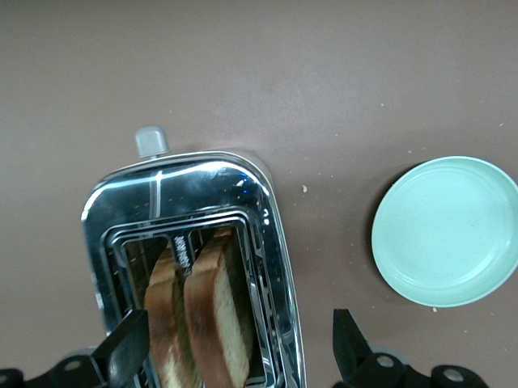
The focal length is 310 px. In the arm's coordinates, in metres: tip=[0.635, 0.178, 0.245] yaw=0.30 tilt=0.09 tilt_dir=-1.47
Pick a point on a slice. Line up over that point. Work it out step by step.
Slice: at (218, 309)
Where the gripper would land: (249, 262)
Error right in the image ≈ -0.020 m
Error up in the image ≈ -0.019 m
Image right, in the arm's axes = (cos(yaw), sin(yaw)) = (cos(0.30), sin(0.30)) = (0.955, 0.296)
Image up, in the arm's axes = (-sin(yaw), cos(yaw)) = (-0.296, 0.955)
Move = error right × image right + error up × image up = -0.020 × (0.955, 0.296) + (-0.019) × (-0.296, 0.955) = (-0.013, -0.024) m
Target = tip + move = (0.635, 0.178) + (-0.013, -0.024) = (0.622, 0.154) m
Length of the move = √((-0.013)² + (-0.024)²) = 0.027 m
Lined up before moving (within 0.02 m)? 0.027 ≥ 0.02, so no
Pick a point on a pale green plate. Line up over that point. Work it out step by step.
Pale green plate: at (445, 228)
Where the gripper would land: (249, 262)
Error right in the image ≈ 0.250 m
Error up in the image ≈ -0.028 m (as if seen from straight overhead; perspective puts the point's pixel above the landing spot)
Image right, in the arm's axes = (cos(yaw), sin(yaw)) = (cos(0.30), sin(0.30)) = (0.955, 0.296)
Image up, in the arm's axes = (-sin(yaw), cos(yaw)) = (-0.296, 0.955)
Move = error right × image right + error up × image up = 0.250 × (0.955, 0.296) + (-0.028) × (-0.296, 0.955) = (0.247, 0.047) m
Target = tip + move = (0.635, 0.178) + (0.247, 0.047) = (0.882, 0.225) m
Length of the move = √(0.247² + 0.047²) = 0.251 m
Lined up before moving (within 0.02 m)? 0.251 ≥ 0.02, so no
